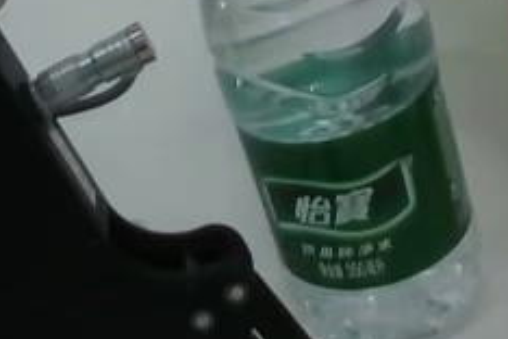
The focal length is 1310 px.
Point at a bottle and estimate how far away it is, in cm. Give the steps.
Pixel: (318, 27)
Edge pixels: (217, 75), (423, 6)
Span in the image = sqrt((423 - 217)^2 + (75 - 6)^2) = 217 px
Physical span: about 5.7 cm
Distance from the camera = focal length * physical span / span in the image = 1310 * 5.7 / 217 = 34.4 cm
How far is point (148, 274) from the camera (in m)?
0.28
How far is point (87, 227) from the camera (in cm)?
26.9
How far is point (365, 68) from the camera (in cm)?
34.1
